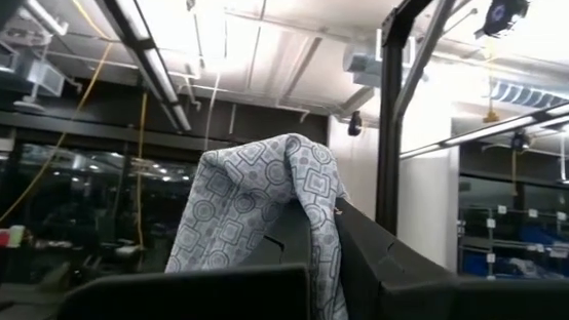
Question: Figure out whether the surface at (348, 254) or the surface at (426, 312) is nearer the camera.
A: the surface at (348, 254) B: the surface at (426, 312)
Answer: B

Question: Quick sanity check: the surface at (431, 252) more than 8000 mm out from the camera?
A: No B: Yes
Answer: A

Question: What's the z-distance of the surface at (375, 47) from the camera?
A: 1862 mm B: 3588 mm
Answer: B

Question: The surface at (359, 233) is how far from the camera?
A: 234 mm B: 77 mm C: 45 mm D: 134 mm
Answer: B

